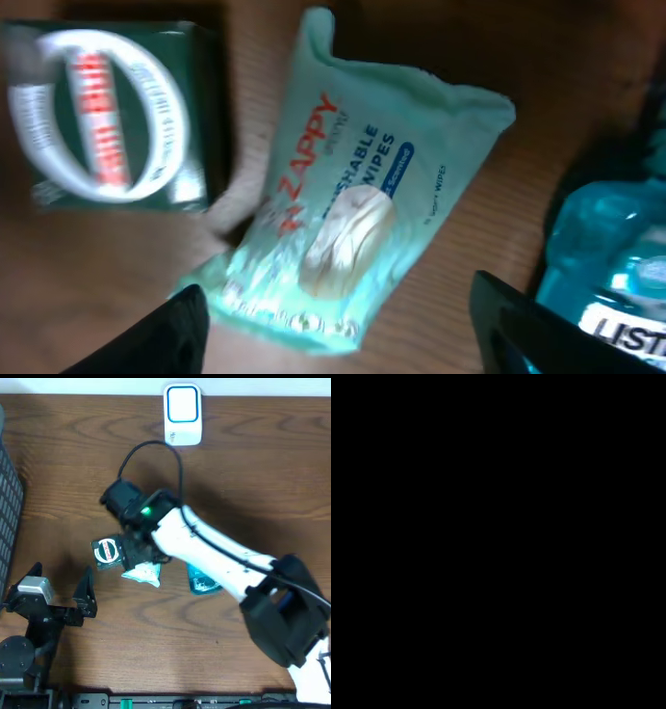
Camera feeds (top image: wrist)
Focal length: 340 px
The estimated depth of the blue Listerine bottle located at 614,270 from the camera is 11.2 centimetres.
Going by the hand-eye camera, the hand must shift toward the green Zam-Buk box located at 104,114 up.
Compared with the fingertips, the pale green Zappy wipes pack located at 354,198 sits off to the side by 0.8 centimetres to the right.
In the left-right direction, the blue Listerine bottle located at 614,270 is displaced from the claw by 9.5 centimetres to the right.
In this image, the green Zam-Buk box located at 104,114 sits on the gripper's left.
